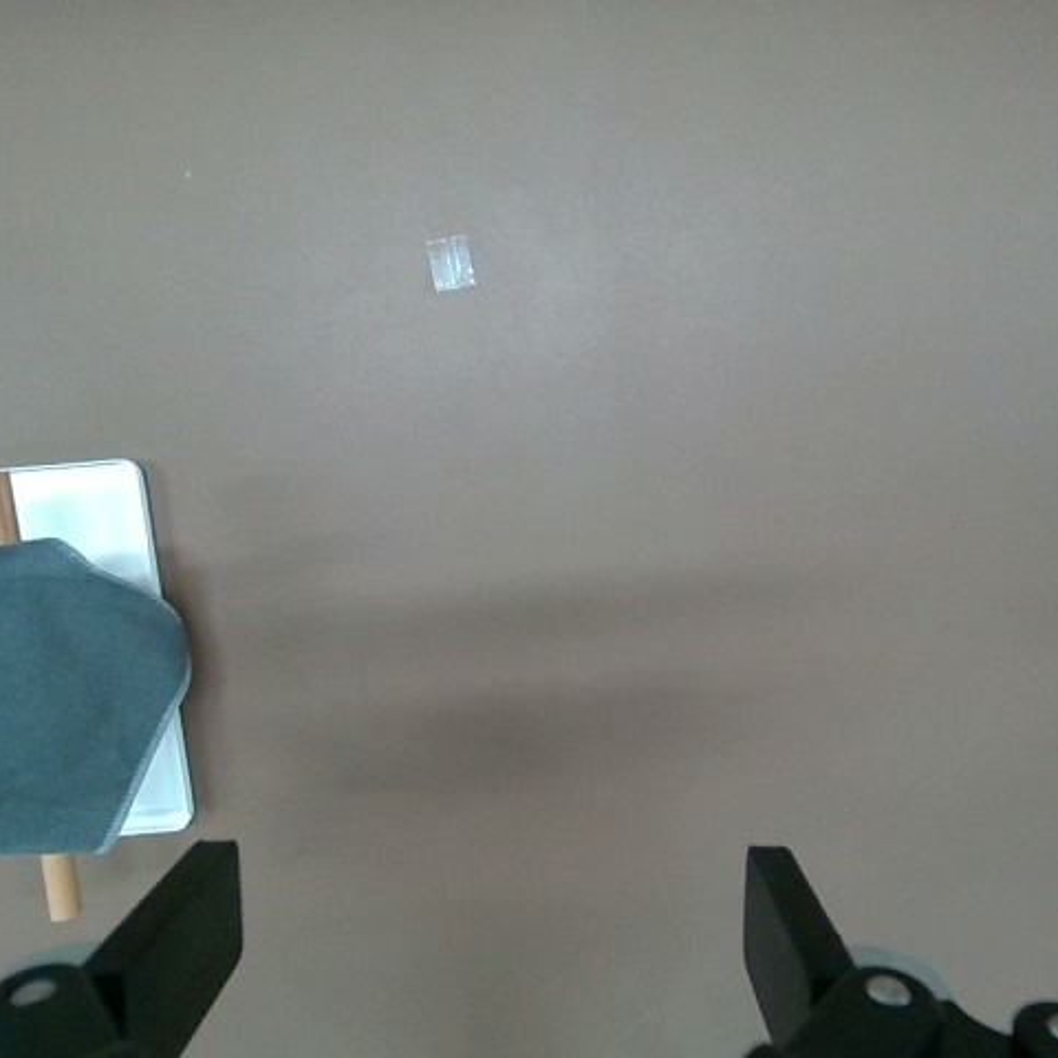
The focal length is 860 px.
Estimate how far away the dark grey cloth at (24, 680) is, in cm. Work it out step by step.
Physical size ≈ 15.6 cm
Endpoints: (6, 547), (49, 850)
Apparent size = √((49 - 6)² + (850 - 547)²) = 306 px
Depth = focal length × physical size / apparent size = 860 × 15.6 / 306 = 43.8 cm
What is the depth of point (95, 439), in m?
0.523
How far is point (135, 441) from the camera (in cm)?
52.4
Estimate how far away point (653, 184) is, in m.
0.511
